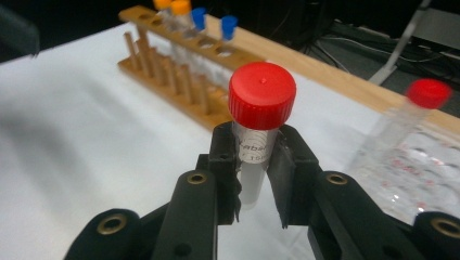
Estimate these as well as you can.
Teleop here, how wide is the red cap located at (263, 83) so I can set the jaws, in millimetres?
Around 17 mm, I'd say.
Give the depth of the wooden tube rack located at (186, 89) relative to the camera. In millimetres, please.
It's 293 mm away.
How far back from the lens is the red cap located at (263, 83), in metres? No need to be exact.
Roughly 0.06 m.
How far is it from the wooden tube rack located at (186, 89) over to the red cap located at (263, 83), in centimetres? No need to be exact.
approx 24 cm
